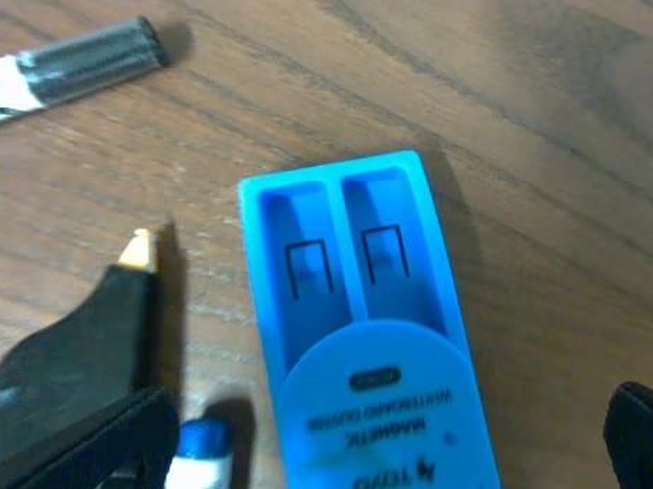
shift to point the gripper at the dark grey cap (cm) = left 9.2, then up 6.6
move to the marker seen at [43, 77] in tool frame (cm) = left 10.0, then up 6.3, then forward 6.9
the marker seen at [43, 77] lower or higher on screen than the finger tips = higher
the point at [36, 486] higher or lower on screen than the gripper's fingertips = lower
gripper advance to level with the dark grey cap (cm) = 7.3
